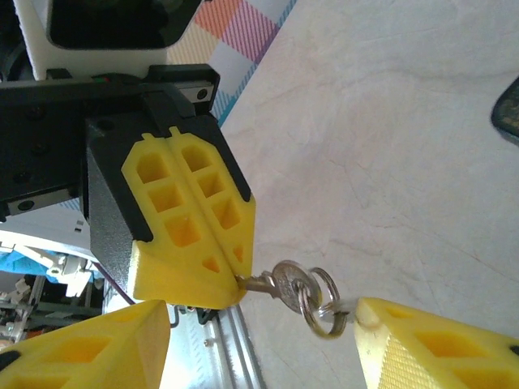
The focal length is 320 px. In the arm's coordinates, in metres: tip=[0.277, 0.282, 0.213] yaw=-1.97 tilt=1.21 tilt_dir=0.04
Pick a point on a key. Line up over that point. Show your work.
Key: pixel (278, 283)
Spot straight below the gripper: (498, 355)
Offset right in the image ≈ 0.001 m
Offset up in the image ≈ 0.011 m
Image right, in the arm's axes = (cos(yaw), sin(yaw)) = (cos(-1.97), sin(-1.97)) = (-0.389, -0.921)
Image up, in the arm's axes = (-sin(yaw), cos(yaw)) = (0.921, -0.389)
Move = offset right * image right + offset up * image up = 0.001 * (-0.389, -0.921) + 0.011 * (0.921, -0.389) = (0.010, -0.005) m
Target = tip + move = (0.277, 0.282) + (0.010, -0.005) = (0.287, 0.277) m
Length of the move = sqrt(0.010^2 + (-0.005)^2) = 0.011 m
Lined up before moving (within 0.02 m)? 0.011 < 0.02, so yes
